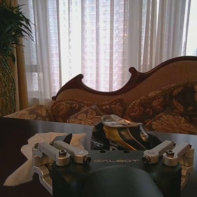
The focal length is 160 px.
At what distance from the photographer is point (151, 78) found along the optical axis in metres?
1.551

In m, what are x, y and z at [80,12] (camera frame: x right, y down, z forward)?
(-0.248, -1.181, 2.205)

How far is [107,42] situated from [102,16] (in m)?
0.347

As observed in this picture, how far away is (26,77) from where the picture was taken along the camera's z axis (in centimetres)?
253.6

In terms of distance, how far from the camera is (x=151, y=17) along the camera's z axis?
6.600 feet

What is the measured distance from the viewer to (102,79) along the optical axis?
2.298 m

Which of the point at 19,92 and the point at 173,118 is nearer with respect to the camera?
the point at 173,118

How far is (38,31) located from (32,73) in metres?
0.650

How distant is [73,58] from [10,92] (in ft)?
3.120

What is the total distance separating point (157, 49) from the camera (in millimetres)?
2060

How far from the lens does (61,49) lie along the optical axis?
236.3cm

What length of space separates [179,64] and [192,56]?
0.451ft

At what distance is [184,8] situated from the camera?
1924mm

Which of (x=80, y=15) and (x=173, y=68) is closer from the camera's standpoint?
(x=173, y=68)

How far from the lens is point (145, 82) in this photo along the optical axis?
1570 mm

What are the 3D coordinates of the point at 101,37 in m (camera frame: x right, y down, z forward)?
(0.050, -0.839, 2.194)

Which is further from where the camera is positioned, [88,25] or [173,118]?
[88,25]
